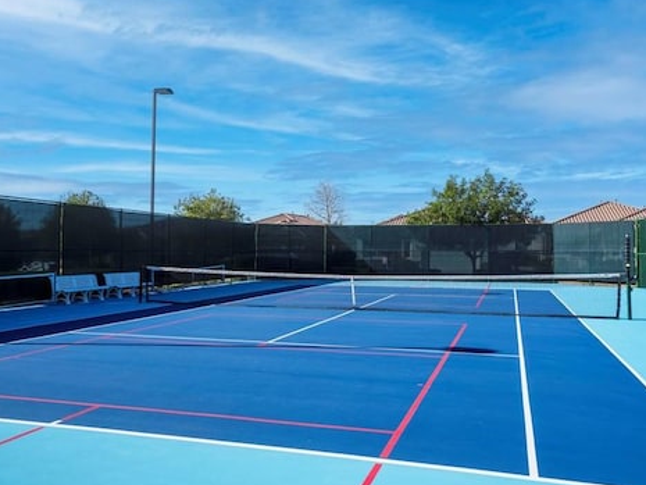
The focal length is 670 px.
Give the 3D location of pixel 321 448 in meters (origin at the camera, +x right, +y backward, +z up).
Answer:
(-0.01, -5.68, -1.74)

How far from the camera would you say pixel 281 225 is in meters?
34.1

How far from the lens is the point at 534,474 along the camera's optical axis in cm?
510

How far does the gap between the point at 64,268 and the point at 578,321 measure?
45.2 feet

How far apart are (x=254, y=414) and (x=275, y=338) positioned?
5391 mm

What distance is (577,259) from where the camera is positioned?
3091cm

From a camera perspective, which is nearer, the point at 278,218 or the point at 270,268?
the point at 270,268

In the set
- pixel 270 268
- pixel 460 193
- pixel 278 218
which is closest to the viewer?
pixel 270 268

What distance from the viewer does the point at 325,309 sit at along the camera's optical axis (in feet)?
58.1

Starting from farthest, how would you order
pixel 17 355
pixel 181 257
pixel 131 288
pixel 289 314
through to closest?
pixel 181 257 > pixel 131 288 > pixel 289 314 > pixel 17 355

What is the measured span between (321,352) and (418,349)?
5.38 feet

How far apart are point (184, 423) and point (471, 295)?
18245mm

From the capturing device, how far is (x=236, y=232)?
31.3m

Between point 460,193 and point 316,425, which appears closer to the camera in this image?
point 316,425

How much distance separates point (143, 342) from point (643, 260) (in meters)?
21.9

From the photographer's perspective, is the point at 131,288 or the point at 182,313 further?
the point at 131,288

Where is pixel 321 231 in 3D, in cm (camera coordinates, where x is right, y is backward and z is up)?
(-8, -3433, 57)

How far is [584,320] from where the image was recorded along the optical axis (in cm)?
1582

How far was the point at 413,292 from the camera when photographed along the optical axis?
24815mm

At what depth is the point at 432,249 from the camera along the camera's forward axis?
110 feet

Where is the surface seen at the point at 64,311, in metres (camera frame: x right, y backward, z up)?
(-6.30, -16.10, -1.70)

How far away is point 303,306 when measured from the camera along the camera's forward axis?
18.5 m

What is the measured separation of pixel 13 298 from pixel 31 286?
691 millimetres
